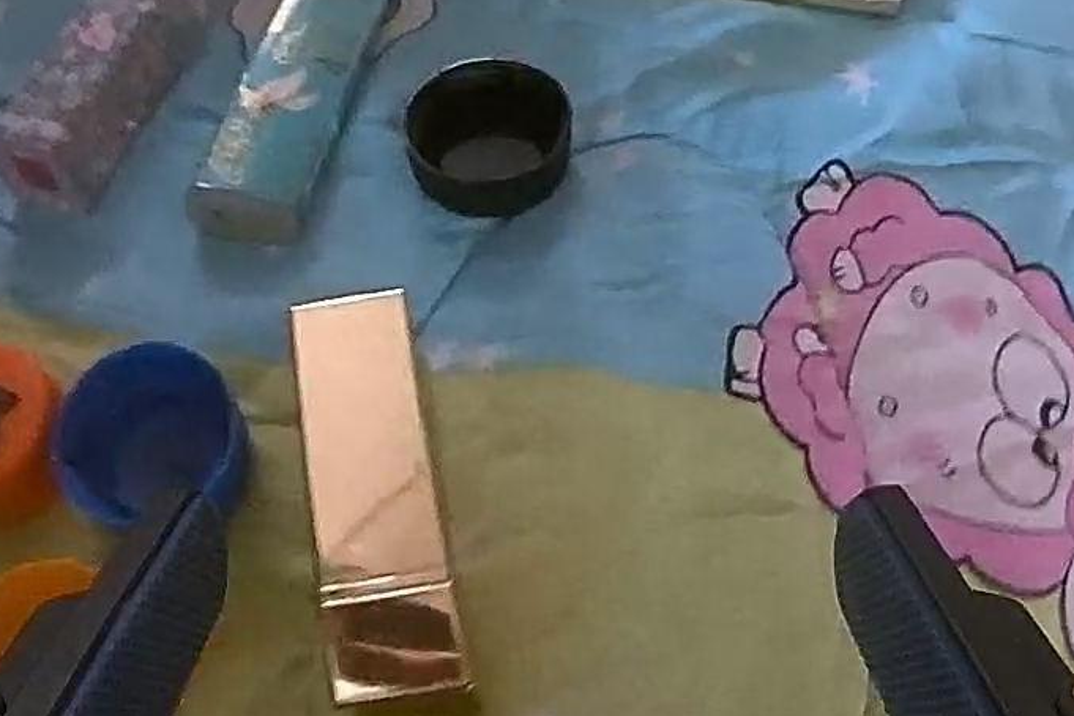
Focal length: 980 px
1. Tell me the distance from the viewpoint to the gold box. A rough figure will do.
~0.13 m
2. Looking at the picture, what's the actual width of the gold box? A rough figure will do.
~0.02 m
